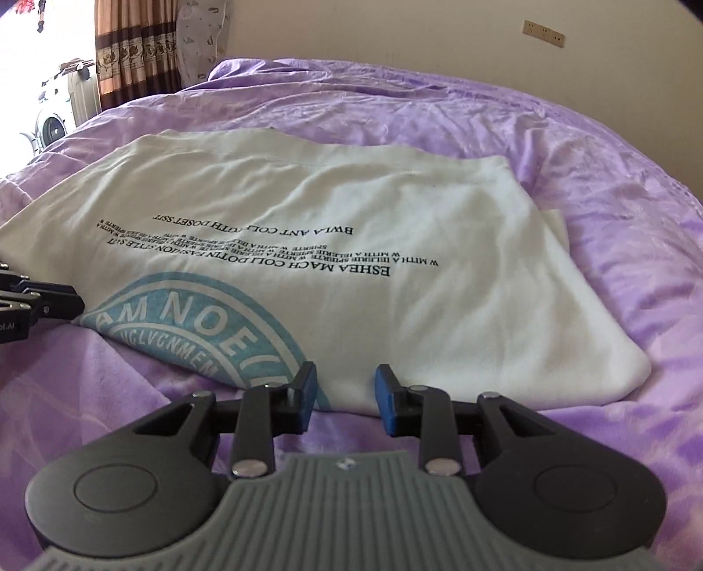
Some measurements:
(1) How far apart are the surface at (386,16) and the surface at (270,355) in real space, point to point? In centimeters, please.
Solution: My estimate is 193.1 centimeters.
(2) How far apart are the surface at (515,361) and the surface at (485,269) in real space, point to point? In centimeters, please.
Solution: My estimate is 6.9 centimeters.
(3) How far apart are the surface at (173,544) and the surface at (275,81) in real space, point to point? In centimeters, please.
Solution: My estimate is 81.0 centimeters.
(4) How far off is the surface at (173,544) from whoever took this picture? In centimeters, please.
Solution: The surface at (173,544) sits about 3.4 centimeters away.
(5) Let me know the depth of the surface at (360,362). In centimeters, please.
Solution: The depth is 14.1 centimeters.
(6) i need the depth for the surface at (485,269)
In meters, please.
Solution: Looks like 0.192 meters.
